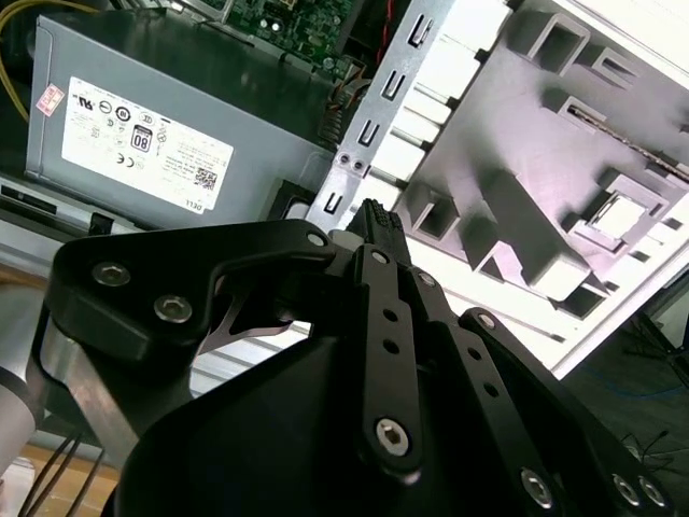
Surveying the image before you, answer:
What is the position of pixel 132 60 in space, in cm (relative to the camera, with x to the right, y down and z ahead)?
(-9.3, -8.6, 18.6)

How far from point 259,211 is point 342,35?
93 mm

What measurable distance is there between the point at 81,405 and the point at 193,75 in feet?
0.563

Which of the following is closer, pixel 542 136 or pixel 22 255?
pixel 542 136

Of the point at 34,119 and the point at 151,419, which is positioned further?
the point at 34,119

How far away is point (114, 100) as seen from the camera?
195 millimetres

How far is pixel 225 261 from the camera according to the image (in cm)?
9.3

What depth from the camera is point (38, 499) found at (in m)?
0.450

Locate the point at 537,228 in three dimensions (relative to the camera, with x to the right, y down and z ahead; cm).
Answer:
(12.8, -1.8, 28.0)

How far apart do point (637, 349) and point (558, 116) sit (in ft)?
5.384

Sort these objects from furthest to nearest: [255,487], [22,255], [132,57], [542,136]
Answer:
[22,255]
[542,136]
[132,57]
[255,487]

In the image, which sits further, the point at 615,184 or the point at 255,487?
the point at 615,184

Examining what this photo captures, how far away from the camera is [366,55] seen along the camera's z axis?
0.183 metres

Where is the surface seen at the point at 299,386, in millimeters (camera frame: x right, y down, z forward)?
(-8, 23, 75)

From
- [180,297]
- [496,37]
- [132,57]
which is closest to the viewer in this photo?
[180,297]

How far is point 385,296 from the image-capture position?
102 mm

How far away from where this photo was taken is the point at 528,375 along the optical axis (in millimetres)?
103

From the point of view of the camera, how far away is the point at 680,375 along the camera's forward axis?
1.129 metres

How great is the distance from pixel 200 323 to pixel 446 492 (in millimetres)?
49

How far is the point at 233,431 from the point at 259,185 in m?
0.166

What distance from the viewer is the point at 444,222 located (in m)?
0.358

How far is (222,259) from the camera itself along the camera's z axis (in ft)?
0.305

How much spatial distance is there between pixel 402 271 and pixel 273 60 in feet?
0.824
